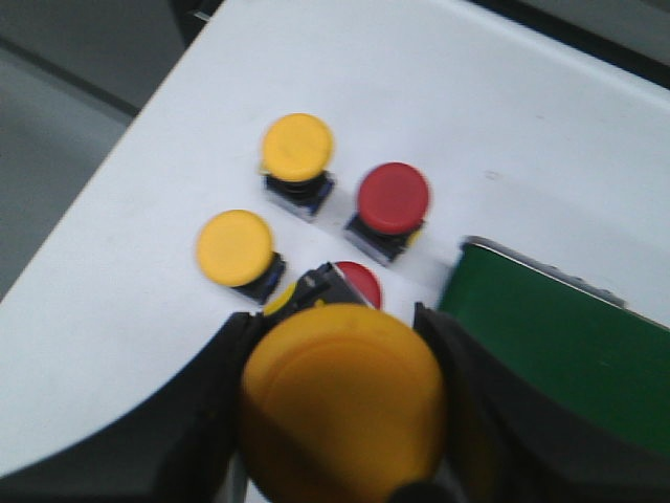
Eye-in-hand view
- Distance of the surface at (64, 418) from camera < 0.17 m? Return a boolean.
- false
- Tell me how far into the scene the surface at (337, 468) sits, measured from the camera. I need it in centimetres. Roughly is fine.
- 9 cm
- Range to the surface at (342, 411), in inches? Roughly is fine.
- 4 in
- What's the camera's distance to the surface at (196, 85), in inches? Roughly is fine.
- 14 in
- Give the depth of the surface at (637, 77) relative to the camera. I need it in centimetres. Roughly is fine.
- 37 cm
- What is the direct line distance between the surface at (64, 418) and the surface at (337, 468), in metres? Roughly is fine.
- 0.27 m
